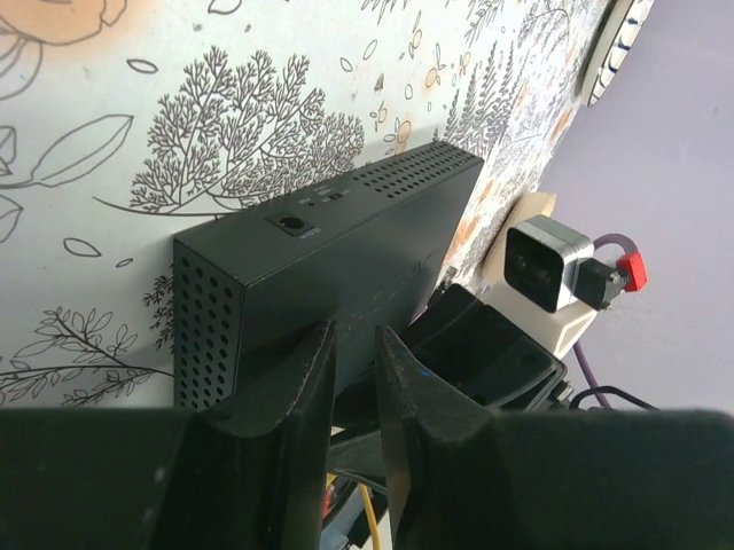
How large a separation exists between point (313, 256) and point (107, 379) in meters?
0.061

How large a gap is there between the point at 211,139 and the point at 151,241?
0.089ft

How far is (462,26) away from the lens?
18.3cm

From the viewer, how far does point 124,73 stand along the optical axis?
0.079 m

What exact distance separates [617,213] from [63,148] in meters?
0.724

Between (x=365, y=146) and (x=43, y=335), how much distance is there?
0.382ft

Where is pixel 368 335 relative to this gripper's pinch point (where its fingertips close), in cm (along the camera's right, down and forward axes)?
(0.6, 0.7, 5.3)

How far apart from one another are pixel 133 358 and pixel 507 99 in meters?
0.272

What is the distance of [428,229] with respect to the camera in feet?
0.646

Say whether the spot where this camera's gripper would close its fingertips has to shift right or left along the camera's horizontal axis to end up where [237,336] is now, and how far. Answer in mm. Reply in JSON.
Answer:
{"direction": "left", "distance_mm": 28}

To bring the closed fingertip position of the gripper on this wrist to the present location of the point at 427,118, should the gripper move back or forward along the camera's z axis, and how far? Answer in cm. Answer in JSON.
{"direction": "forward", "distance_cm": 5.0}

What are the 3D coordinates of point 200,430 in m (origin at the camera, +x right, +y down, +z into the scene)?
(-0.012, 0.011, 0.034)

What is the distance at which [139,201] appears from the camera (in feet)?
0.312

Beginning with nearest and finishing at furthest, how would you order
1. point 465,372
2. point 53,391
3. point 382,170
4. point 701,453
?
1. point 701,453
2. point 53,391
3. point 382,170
4. point 465,372

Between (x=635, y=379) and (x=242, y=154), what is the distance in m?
0.774

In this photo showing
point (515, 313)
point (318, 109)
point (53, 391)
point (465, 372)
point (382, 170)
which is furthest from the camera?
point (515, 313)

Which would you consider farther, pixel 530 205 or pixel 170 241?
pixel 530 205

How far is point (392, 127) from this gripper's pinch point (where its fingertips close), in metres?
0.083

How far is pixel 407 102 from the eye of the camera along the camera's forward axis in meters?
0.176

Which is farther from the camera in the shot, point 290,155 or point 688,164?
point 688,164

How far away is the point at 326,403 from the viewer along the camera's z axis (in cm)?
10.5

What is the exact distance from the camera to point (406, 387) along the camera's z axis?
0.293 feet

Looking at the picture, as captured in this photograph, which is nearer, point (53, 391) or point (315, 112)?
point (53, 391)

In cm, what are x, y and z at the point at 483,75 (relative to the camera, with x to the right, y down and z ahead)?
(6.5, -10.6, 23.1)

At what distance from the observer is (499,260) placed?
0.546 meters

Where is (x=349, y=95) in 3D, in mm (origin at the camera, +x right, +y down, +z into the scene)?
(-3, -57, 140)

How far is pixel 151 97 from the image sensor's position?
8.6cm
